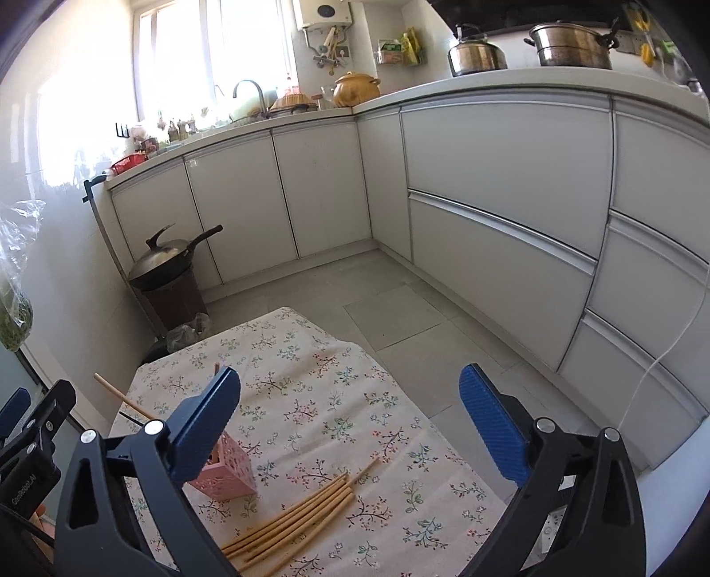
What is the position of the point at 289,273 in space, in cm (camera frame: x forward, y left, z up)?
(137.9, 31.6, 10.5)

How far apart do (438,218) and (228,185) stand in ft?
2.880

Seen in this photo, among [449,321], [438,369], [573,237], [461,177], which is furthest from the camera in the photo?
[449,321]

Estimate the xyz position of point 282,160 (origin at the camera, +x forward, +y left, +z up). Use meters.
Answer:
(1.087, 0.305, 0.595)

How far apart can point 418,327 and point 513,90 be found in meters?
0.787

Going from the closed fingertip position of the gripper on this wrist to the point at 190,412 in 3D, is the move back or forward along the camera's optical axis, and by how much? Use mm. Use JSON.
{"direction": "back", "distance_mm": 54}

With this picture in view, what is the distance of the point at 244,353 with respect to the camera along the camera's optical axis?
53.5 cm

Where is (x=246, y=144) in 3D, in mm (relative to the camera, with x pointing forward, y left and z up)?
(992, 450, 647)

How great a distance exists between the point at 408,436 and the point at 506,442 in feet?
1.043

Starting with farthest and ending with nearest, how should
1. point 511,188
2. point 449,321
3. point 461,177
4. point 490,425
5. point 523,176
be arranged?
point 449,321 > point 461,177 > point 511,188 > point 523,176 > point 490,425

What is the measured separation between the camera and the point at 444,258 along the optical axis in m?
0.909

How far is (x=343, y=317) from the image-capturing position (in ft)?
3.435

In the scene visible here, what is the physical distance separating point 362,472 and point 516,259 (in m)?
0.593

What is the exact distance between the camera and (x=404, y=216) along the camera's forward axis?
41.92 inches

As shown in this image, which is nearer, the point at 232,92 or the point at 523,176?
the point at 523,176

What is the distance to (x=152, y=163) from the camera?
84.6 centimetres

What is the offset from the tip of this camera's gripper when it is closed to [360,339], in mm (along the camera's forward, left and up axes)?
(800, -34, -120)

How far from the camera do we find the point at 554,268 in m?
0.488

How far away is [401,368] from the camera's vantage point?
2.606 ft

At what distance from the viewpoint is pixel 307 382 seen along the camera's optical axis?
46.2 cm

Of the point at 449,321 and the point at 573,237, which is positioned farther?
the point at 449,321

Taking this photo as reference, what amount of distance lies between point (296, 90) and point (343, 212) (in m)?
0.935

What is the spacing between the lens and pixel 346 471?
0.313 m

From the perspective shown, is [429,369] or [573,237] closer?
[573,237]

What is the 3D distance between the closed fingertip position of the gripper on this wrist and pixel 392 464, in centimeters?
27.1

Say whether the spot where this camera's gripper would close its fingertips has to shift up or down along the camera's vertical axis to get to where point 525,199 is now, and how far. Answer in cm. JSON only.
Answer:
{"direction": "up", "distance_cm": 25.3}

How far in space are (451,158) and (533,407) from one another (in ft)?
2.405
